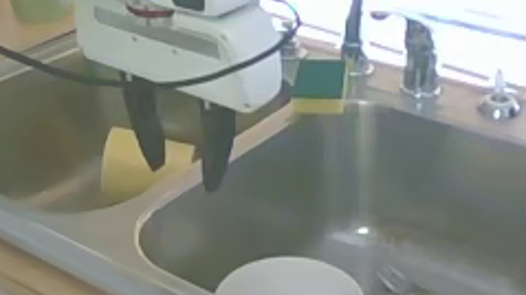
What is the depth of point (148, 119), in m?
0.747
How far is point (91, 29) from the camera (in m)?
0.727
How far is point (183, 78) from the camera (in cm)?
67.5
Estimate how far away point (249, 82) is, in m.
0.633
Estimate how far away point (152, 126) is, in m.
0.754
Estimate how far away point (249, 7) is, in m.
0.641
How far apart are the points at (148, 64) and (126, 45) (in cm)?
2.7
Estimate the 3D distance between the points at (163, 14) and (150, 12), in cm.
1.0
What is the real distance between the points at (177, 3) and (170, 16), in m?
0.036
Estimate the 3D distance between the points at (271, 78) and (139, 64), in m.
0.123
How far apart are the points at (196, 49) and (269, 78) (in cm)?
6.0
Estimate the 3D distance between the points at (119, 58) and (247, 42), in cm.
14.6
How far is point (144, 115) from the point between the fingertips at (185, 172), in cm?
6.2
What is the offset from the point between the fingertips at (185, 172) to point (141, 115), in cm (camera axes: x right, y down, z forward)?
-3.6, -5.0, -1.1
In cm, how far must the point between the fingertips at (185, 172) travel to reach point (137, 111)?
6.8
